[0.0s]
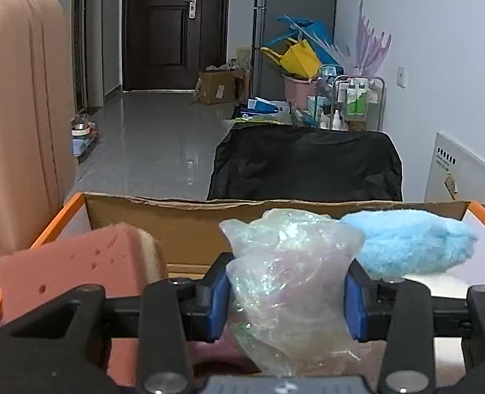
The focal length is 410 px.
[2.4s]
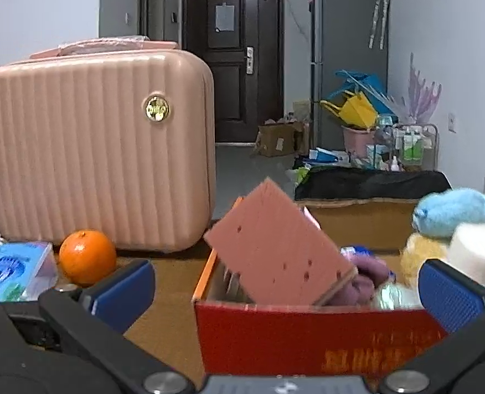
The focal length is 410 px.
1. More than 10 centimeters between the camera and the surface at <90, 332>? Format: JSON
{"result": false}
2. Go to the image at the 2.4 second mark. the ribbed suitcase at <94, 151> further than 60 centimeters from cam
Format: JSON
{"result": false}
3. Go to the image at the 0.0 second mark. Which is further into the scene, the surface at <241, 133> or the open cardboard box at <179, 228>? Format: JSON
{"result": "surface at <241, 133>"}
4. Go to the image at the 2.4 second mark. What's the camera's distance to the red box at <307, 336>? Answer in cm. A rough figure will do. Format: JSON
{"result_cm": 26}
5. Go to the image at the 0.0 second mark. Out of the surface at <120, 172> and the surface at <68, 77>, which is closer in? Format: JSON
{"result": "surface at <68, 77>"}
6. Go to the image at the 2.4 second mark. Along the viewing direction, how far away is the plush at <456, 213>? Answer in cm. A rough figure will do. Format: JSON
{"result_cm": 33}
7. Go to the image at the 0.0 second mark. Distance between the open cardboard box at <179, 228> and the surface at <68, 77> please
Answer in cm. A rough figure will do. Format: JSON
{"result_cm": 20}
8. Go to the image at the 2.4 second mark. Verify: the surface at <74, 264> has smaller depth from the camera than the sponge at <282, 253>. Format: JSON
{"result": false}
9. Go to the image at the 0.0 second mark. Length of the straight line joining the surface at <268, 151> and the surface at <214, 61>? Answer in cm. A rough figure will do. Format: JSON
{"result_cm": 365}
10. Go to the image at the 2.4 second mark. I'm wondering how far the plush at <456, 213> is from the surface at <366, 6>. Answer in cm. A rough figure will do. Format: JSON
{"result_cm": 283}
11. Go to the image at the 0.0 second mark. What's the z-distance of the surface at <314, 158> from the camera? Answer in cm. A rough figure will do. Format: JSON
{"result_cm": 110}
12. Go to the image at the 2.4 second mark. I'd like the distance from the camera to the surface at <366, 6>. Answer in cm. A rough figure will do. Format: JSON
{"result_cm": 269}
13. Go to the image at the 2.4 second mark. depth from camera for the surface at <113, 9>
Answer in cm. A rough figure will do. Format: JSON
{"result_cm": 264}
